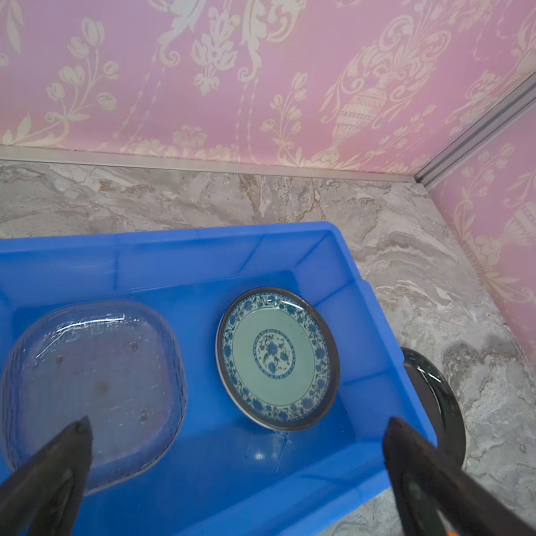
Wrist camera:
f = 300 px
### Is the straight-line distance from the robot's fingertips to the patterned plate at pixel (278, 358) at most 14cm? True or false?
false

### Is the blue bin at pixel (239, 479) located at a straight-line distance greater than 11cm from the gripper's fingertips? True or false?
true

